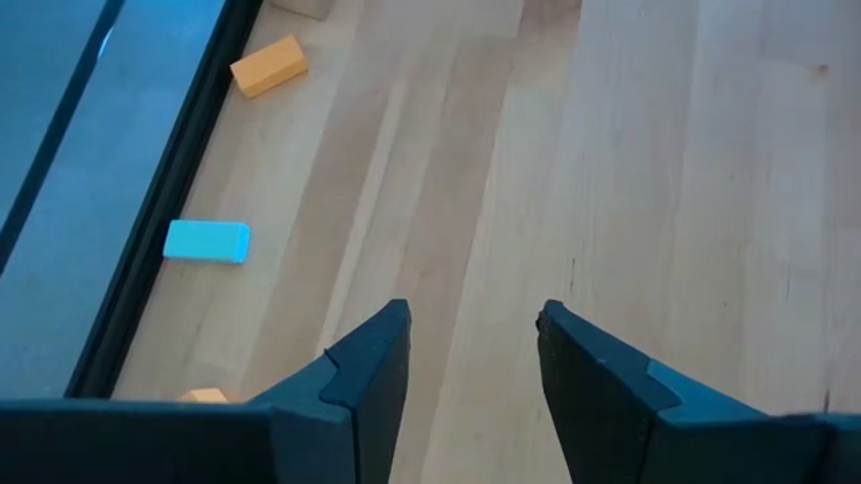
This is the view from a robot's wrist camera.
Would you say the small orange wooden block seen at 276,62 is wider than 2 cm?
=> Yes.
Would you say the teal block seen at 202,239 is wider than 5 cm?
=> No.
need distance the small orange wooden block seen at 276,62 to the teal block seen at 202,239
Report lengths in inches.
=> Approx. 6.5 in.
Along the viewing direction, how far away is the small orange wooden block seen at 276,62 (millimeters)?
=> Approx. 374 mm.
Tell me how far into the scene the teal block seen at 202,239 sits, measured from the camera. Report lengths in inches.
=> Approx. 13.3 in.
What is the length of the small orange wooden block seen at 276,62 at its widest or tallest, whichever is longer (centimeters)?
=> Approx. 6.1 cm.
